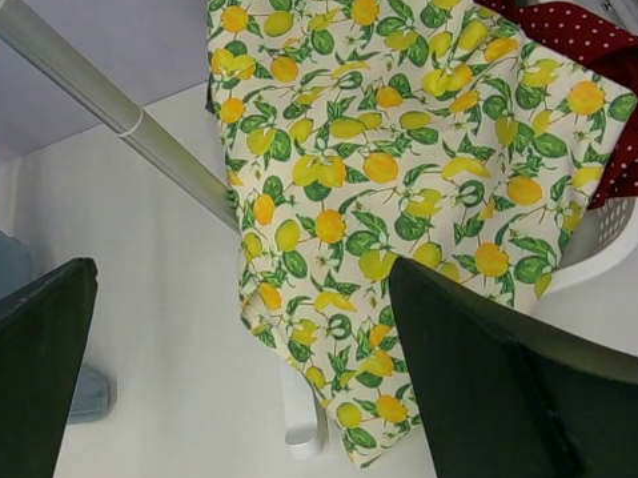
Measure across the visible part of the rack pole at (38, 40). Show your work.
Physical size ≈ 2.0 cm
Endpoints: (24, 58), (49, 27)
Apparent size = √((49 − 24)² + (58 − 27)²) = 40 px
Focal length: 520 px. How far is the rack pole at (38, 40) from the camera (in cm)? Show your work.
Depth = focal length × physical size / apparent size = 520 × 2.0 / 40 = 26.0 cm
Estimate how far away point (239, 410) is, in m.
0.48
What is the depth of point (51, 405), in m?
0.12
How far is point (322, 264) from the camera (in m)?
0.37
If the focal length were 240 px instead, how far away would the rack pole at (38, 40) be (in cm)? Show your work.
Depth = focal length × physical size / apparent size = 240 × 2.0 / 40 = 12.0 cm
